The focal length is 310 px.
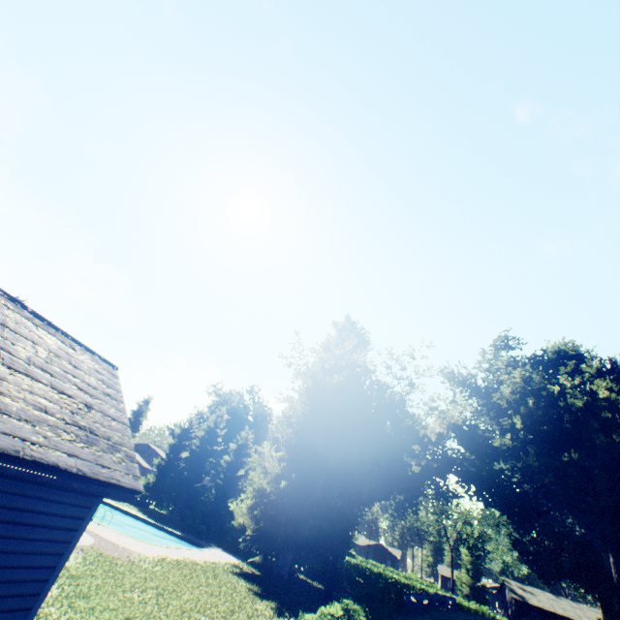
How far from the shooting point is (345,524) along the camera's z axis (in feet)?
81.5

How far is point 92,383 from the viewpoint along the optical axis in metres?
6.91

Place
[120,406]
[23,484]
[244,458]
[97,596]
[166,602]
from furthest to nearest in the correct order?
[244,458] → [166,602] → [97,596] → [120,406] → [23,484]

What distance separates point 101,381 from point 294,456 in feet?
77.7

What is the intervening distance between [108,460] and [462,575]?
9072cm

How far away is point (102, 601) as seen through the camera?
33.0 feet

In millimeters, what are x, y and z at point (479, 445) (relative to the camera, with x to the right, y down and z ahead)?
(22324, 17846, 40938)

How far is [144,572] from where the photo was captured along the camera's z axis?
47.5 ft

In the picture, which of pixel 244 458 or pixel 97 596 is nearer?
pixel 97 596

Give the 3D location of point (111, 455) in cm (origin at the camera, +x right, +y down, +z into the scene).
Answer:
(-379, 279, 593)

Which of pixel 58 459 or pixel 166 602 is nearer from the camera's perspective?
pixel 58 459

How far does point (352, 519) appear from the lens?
23359mm

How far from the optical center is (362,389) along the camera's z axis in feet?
85.0

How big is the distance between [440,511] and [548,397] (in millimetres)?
41711

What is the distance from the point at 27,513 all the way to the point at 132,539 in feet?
68.9

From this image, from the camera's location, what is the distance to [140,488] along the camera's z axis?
6074 mm

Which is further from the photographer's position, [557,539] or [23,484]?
[557,539]

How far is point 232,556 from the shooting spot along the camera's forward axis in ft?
88.3

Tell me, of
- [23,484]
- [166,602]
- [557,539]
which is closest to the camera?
[23,484]

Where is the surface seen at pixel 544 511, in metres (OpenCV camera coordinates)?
(26.88, 23.00, 35.47)

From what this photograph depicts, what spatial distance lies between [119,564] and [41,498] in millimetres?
13419

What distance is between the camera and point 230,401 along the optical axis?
6384cm

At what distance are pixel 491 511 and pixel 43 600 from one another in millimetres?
64494
